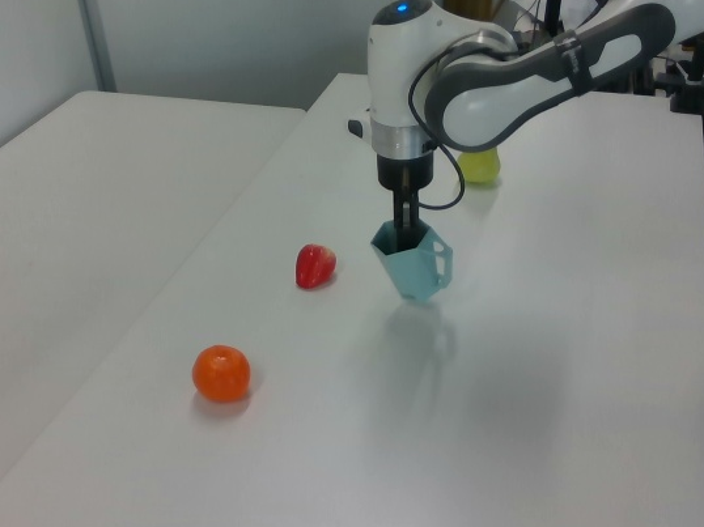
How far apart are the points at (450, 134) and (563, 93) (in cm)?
12.2
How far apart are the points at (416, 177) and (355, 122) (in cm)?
10.9
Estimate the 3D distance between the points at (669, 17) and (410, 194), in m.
0.365
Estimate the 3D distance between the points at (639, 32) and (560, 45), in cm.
7.4
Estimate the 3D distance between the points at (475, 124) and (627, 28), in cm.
17.2
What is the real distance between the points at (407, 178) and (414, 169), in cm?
1.5
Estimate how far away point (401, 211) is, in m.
1.058
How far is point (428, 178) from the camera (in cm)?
104.2
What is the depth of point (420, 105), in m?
0.962
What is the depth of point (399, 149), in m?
0.995
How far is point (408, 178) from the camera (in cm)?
102.9
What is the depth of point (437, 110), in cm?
87.0
